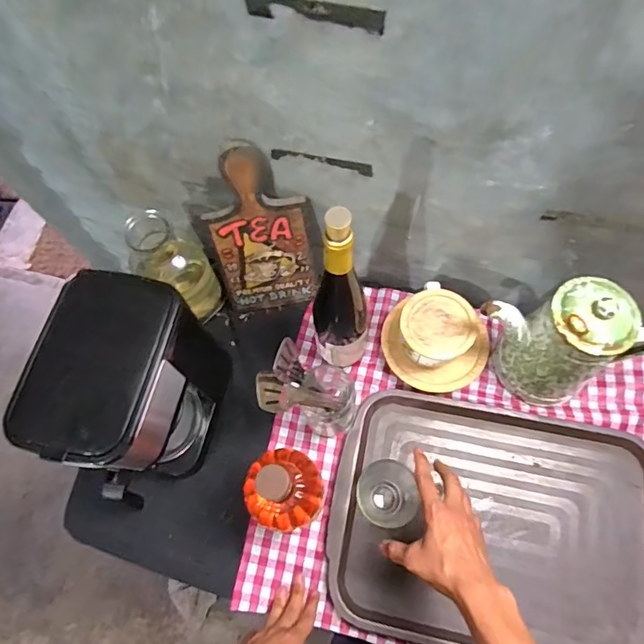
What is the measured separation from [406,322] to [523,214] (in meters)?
0.195

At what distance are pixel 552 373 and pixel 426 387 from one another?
0.169 metres

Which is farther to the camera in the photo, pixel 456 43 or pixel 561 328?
pixel 561 328

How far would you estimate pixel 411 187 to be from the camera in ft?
1.848

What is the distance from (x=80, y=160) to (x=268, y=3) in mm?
419

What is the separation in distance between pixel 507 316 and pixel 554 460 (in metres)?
0.248

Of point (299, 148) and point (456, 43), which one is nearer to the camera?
point (456, 43)

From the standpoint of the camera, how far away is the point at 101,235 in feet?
2.874

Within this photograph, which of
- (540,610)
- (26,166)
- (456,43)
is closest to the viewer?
(456,43)

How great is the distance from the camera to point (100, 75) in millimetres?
525

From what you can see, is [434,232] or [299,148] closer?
[299,148]

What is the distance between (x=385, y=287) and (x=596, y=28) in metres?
0.464

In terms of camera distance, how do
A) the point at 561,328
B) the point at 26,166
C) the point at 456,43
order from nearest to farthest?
the point at 456,43
the point at 561,328
the point at 26,166

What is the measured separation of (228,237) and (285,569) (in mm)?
450

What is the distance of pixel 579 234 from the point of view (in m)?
0.568

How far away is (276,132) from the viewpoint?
1.742ft

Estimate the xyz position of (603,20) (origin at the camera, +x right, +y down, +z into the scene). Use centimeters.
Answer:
(20.7, -22.1, 34.2)

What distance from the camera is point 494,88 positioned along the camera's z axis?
0.412m

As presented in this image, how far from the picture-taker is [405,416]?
0.691 meters

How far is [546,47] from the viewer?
37.0 cm

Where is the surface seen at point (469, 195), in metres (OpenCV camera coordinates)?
(0.173, -0.148, 0.547)

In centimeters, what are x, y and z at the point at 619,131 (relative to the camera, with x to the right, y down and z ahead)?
(27.0, -17.3, 42.4)

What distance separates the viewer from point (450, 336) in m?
0.627
